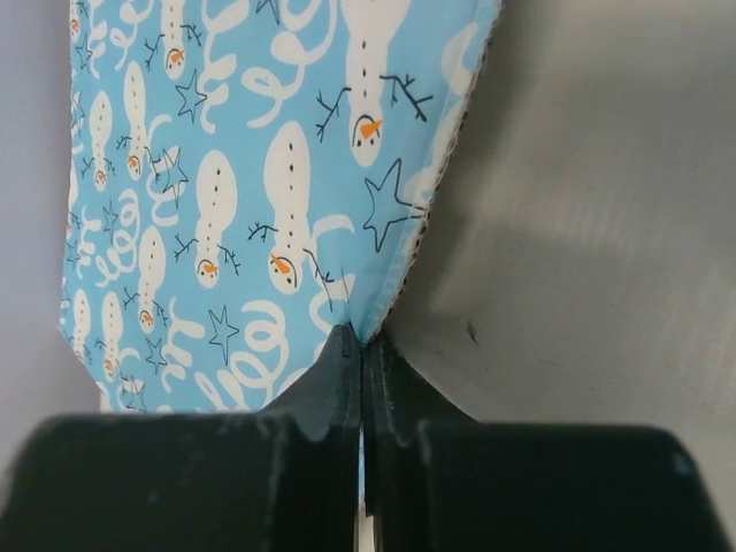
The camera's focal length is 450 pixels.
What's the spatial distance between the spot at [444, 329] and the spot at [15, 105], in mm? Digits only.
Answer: 369
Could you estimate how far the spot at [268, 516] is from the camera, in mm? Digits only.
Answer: 29
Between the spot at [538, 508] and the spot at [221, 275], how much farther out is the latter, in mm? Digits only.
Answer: 169
